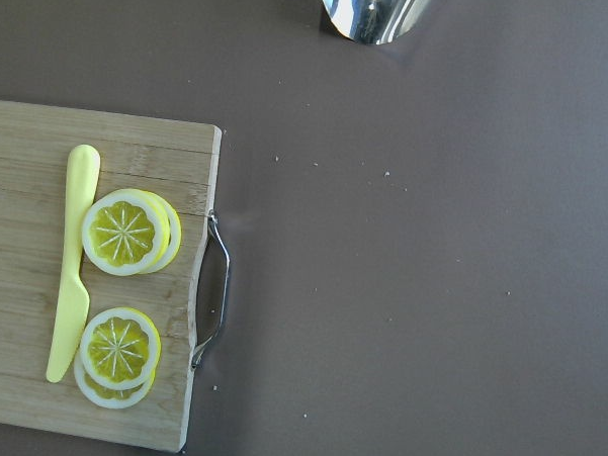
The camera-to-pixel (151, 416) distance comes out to 34.1 cm.
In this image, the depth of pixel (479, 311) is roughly 33.8 cm.
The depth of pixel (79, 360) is 33.6 cm.
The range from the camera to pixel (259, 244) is 34.7 cm.
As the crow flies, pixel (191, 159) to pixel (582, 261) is 28.7 cm.
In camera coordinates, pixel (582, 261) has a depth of 33.3 cm.
